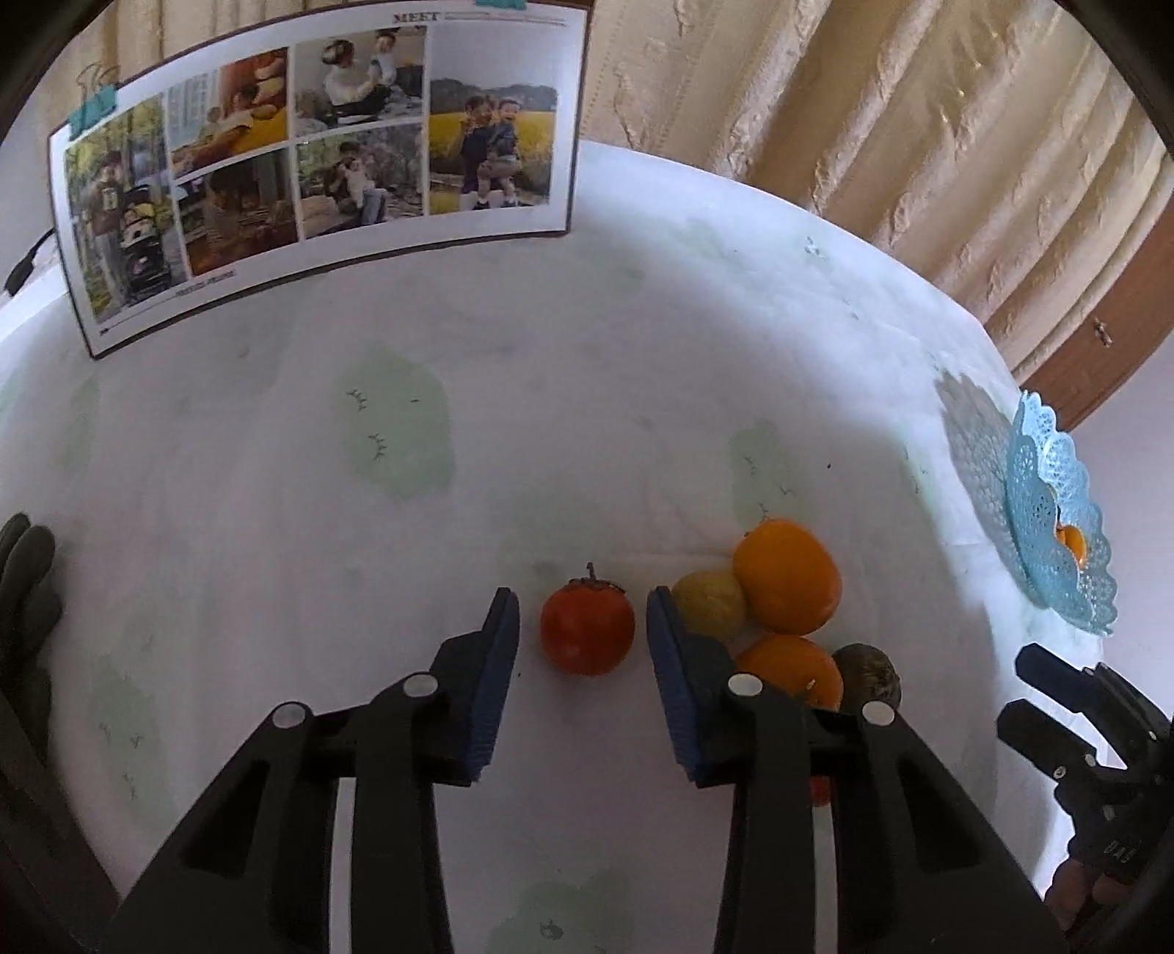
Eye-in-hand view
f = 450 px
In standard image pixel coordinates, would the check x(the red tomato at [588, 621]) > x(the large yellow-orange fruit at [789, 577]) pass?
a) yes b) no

b)

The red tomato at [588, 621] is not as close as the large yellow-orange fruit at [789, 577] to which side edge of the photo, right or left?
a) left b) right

b)

